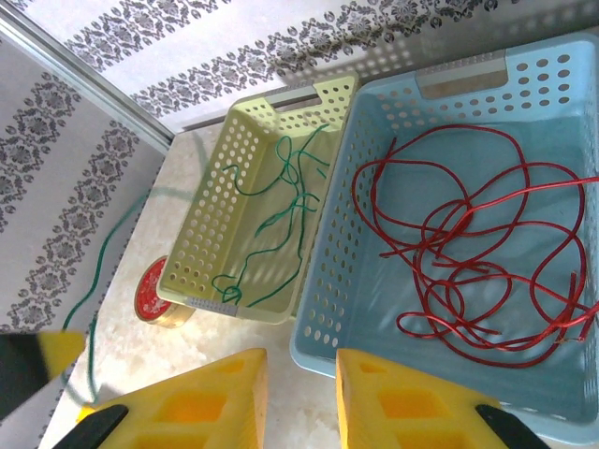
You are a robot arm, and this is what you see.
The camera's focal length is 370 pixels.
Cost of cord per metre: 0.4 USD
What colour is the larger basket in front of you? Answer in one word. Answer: Blue
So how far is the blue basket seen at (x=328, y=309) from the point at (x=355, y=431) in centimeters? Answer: 28.0 cm
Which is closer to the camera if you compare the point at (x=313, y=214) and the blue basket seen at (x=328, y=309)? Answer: The blue basket seen at (x=328, y=309)
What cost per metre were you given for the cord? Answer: The cord costs 0.4 USD per metre.
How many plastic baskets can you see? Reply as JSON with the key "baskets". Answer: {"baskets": 2}
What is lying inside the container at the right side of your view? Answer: It is a tangle of red cord or wire.
